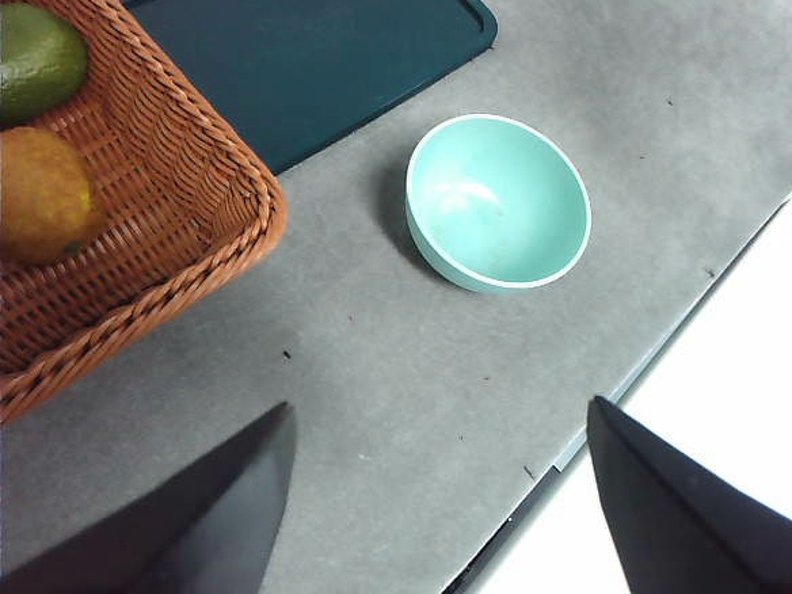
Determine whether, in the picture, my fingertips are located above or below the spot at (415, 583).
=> above
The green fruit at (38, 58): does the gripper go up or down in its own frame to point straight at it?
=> up
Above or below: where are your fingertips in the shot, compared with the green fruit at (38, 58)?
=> below
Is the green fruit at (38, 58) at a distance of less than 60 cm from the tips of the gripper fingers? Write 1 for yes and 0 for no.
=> 1
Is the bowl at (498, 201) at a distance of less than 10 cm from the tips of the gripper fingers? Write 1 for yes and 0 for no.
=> 0
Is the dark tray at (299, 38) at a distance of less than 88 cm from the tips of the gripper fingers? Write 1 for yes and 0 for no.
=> 1
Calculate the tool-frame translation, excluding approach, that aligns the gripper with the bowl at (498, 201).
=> 3.7 cm right, 3.6 cm down
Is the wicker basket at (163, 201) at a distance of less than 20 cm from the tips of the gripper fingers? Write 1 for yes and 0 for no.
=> 0
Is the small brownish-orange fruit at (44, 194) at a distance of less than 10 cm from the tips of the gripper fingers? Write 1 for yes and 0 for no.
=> 0
